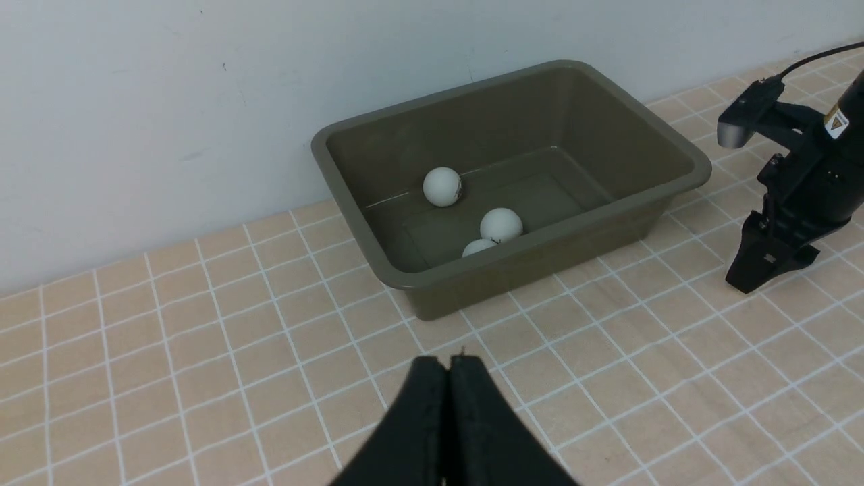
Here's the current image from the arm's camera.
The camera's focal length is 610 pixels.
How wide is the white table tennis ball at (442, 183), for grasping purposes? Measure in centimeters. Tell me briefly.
It measures about 4 centimetres.

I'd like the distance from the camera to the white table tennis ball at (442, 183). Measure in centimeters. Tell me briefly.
It's roughly 60 centimetres from the lens.

